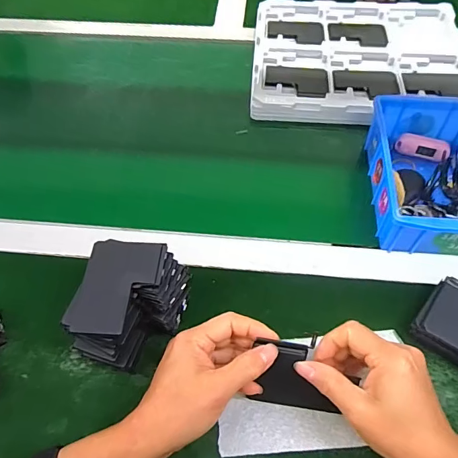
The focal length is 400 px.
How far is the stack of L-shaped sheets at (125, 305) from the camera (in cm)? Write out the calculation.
Edges: (162, 243), (109, 366)
Physical size ≈ 11.9 cm
Size in pixels = √((162 - 109)² + (366 - 243)²) = 134 px
Distance = focal length · physical size / size in pixels = 400 · 11.9 / 134 = 35.5 cm
